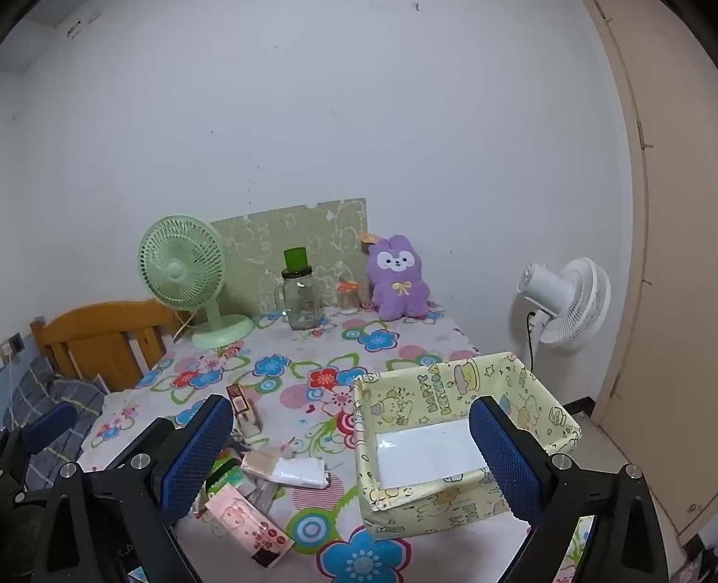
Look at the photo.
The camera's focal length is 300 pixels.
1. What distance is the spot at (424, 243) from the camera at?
779 millimeters
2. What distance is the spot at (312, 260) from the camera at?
774 millimeters
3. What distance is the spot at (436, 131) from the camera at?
689 millimeters
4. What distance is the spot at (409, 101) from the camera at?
659 millimeters
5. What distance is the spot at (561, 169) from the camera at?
723 millimeters
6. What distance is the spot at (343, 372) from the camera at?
491 millimeters
